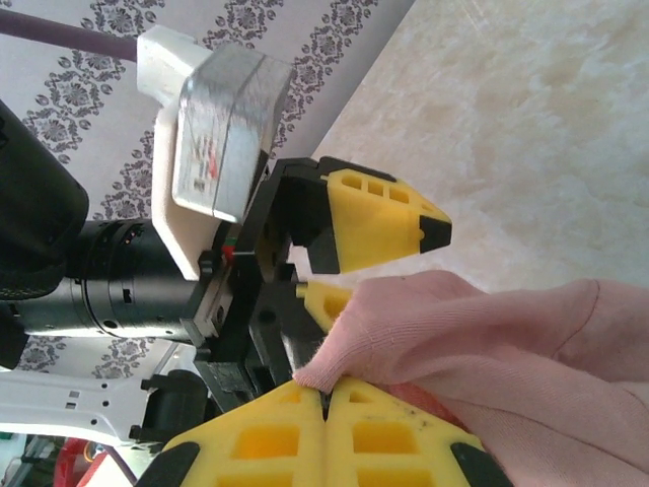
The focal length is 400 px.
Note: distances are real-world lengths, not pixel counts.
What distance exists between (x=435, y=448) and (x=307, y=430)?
21 mm

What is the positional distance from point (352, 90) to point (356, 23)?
0.112m

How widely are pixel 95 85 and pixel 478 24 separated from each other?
53.3 cm

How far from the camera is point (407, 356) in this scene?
0.112m

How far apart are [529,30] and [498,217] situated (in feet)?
0.801

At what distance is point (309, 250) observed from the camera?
0.206m

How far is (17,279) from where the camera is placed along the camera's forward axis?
5.85 inches

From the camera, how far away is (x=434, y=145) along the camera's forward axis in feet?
1.618

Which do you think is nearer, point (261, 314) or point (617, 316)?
point (261, 314)

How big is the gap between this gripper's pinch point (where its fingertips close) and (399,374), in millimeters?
27

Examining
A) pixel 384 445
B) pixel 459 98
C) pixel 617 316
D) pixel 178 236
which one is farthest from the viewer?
pixel 459 98

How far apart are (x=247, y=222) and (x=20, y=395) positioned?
0.356 metres

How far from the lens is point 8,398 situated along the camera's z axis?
360mm

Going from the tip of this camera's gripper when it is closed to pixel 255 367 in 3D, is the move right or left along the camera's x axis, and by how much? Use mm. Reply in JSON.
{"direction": "left", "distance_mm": 26}

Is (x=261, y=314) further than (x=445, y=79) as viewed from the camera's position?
No

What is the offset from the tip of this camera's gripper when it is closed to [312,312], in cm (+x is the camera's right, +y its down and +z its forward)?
(-0.5, -1.4, 3.9)

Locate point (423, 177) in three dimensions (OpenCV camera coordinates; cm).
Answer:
(11.9, -8.6, 48.3)

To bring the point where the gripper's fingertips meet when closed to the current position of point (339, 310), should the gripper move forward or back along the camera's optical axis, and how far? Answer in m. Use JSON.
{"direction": "forward", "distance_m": 0.050}

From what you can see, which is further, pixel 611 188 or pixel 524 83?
pixel 524 83

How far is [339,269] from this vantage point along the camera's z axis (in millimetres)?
211

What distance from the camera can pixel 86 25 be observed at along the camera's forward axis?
20.67 inches

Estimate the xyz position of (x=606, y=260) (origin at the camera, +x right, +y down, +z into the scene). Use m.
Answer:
(0.217, 0.010, 0.304)

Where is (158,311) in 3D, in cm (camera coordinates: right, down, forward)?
(-7.0, 2.7, 16.7)

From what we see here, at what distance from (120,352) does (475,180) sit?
671mm

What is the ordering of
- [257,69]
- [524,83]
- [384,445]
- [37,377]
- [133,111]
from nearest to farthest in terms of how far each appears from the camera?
[384,445]
[257,69]
[37,377]
[524,83]
[133,111]

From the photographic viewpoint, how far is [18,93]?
1.704ft

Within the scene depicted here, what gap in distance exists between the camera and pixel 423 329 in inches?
4.43
